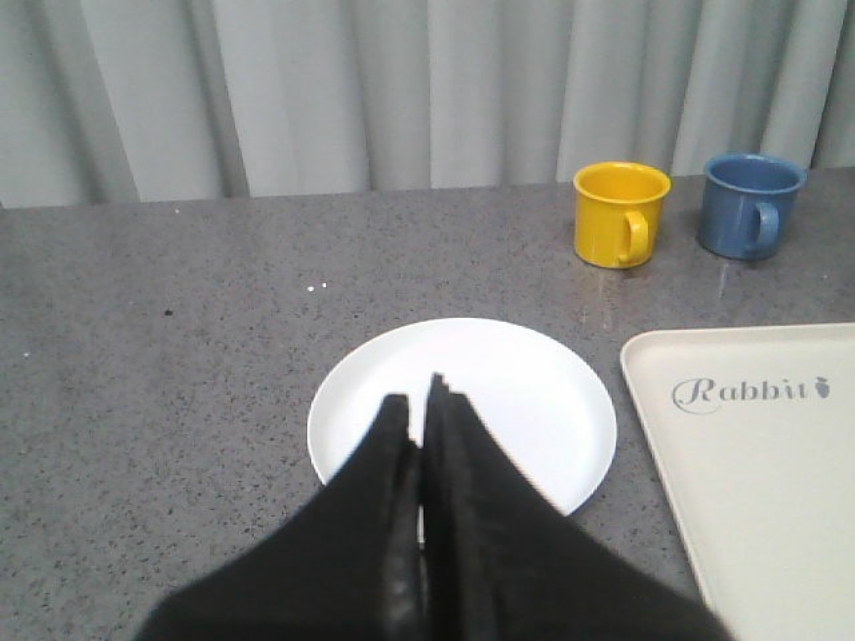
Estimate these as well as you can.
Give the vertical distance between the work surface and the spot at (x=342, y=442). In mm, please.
It's 0 millimeters up.
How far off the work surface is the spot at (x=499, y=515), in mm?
Its height is 242 millimeters.
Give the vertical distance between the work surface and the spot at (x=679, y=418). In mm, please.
It's 0 millimeters up.
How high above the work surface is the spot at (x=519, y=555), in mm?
It's 246 millimeters up.
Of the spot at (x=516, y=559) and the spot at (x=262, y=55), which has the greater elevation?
The spot at (x=516, y=559) is higher.
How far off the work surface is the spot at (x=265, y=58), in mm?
Its height is 145 millimeters.
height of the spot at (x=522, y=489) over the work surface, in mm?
Its height is 238 millimeters.
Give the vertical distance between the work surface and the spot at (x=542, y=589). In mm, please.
It's 249 millimeters up.
